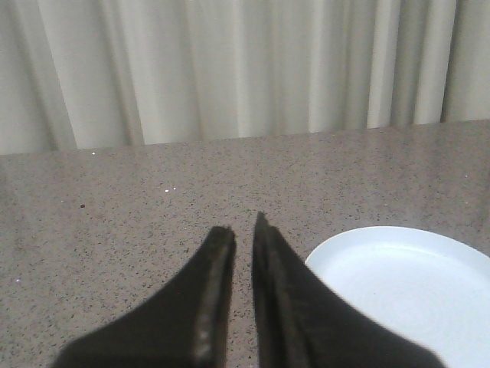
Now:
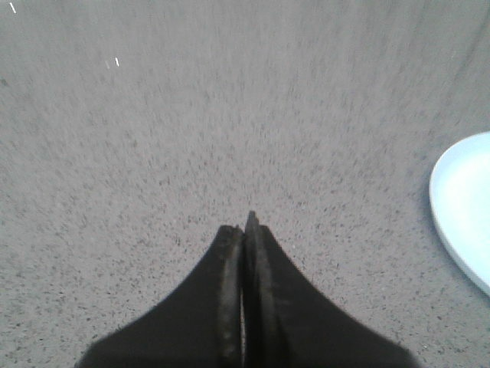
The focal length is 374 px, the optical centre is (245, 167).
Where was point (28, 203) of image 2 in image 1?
[94, 300]
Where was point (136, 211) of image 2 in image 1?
hidden
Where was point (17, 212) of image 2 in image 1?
[84, 308]
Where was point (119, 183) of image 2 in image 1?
hidden
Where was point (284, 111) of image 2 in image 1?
[317, 221]
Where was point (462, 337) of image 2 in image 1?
out of view
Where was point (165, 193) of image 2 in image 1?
hidden
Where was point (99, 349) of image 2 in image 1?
on the gripper
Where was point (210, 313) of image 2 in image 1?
on the gripper
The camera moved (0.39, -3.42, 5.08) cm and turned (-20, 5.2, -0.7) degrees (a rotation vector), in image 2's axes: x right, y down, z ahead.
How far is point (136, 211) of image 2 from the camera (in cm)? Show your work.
In image 1: hidden, so can't triangulate
Depth by eye ≈ 31.0 cm
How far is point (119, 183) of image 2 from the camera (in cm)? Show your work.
In image 1: hidden, so can't triangulate
Depth by eye ≈ 33.0 cm
